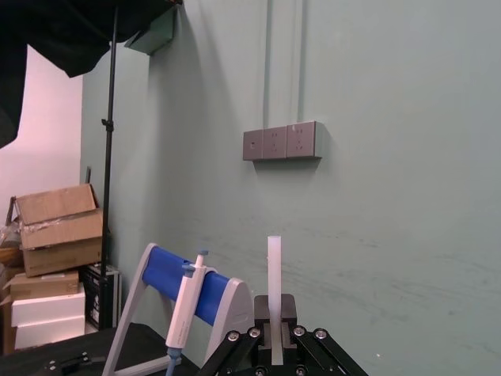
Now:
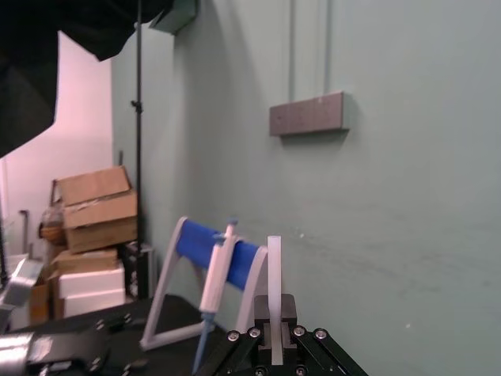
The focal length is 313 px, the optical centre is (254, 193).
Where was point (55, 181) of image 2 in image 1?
[13, 199]
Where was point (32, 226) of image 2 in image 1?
out of view
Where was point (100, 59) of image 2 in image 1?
[70, 76]
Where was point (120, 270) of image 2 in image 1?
[81, 294]
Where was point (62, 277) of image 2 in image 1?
[14, 303]
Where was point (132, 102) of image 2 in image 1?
[103, 120]
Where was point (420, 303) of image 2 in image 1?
[390, 332]
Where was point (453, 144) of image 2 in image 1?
[418, 176]
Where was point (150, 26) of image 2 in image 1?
[125, 45]
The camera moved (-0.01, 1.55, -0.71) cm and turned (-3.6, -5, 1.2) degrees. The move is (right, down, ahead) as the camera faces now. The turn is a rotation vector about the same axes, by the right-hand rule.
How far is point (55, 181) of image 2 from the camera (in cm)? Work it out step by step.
In image 1: (13, 199)
Lens distortion: small
Without the rotation = (13, 199) rotated by (3.6, 5, -1.2) degrees = (54, 184)
Parallax in y = 184 - 181 = 3 px, too small to triangulate
Depth ≈ 175.7 cm
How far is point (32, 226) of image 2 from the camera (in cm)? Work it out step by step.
In image 1: out of view, so can't triangulate
Depth ≈ 228.7 cm
